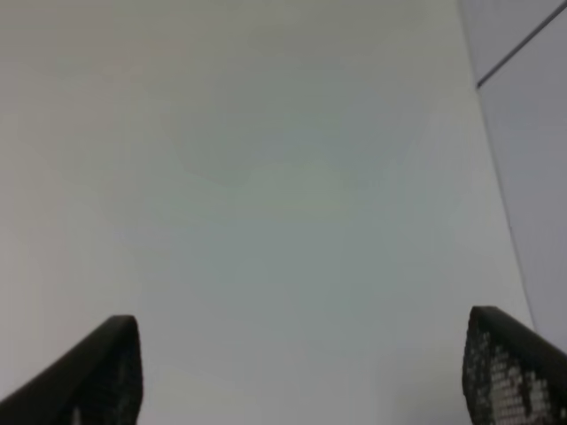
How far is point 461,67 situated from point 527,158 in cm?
9.8

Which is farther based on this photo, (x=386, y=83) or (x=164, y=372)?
(x=386, y=83)

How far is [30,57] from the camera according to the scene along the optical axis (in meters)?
0.361

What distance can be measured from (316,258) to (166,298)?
103mm

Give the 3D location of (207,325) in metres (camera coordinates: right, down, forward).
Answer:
(-0.049, 0.071, 0.341)

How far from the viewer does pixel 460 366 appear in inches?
14.44

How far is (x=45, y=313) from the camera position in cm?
32.3

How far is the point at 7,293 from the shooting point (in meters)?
0.322

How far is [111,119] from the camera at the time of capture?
1.191 ft

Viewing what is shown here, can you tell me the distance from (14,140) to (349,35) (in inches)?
9.88

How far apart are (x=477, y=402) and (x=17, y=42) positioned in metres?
0.365

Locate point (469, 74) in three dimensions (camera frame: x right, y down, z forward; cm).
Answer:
(14.7, -11.1, 43.7)

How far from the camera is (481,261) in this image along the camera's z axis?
1.290ft

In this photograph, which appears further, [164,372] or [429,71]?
[429,71]

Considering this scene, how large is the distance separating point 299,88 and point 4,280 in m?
0.234

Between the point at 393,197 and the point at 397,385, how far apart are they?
130 mm

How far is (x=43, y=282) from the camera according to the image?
32.8 centimetres

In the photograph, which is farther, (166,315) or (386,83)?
(386,83)

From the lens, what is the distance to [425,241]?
1.274ft

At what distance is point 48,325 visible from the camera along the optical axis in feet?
1.057

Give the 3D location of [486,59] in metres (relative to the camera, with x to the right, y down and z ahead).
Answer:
(0.157, -0.120, 0.426)
